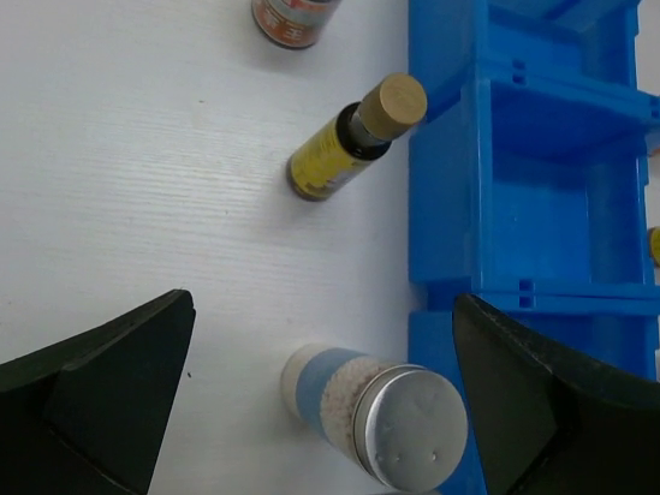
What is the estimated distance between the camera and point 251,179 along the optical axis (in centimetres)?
36.1

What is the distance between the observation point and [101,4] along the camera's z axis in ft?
1.109

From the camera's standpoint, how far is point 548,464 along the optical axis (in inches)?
3.13

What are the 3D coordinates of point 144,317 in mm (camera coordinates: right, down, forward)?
(-46, 17, 117)

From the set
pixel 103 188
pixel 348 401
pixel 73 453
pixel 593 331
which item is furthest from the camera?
pixel 593 331

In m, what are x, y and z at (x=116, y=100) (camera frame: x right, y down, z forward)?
(-0.151, -0.104, 0.334)

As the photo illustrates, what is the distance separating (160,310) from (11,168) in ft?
0.829

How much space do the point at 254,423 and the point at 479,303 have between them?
0.846 ft

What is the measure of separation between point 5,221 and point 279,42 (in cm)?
23.5

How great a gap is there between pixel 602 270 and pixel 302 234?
302 millimetres

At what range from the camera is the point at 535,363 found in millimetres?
87

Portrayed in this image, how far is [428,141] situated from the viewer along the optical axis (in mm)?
381

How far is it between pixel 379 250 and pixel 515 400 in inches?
11.70

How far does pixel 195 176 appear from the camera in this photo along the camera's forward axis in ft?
1.138

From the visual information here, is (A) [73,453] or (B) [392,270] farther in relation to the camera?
(B) [392,270]

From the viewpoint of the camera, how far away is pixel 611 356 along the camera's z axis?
1.456ft

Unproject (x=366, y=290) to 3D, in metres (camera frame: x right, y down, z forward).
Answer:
(0.029, 0.035, 0.383)

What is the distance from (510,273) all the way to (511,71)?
18.6 cm

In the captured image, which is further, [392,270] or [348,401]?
[392,270]

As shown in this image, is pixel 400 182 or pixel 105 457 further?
pixel 400 182

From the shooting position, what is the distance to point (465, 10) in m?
0.329

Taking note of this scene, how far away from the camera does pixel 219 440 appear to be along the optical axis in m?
0.331

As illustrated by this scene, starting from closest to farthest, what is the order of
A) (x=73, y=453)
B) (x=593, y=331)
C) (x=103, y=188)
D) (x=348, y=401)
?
(x=73, y=453) < (x=348, y=401) < (x=103, y=188) < (x=593, y=331)
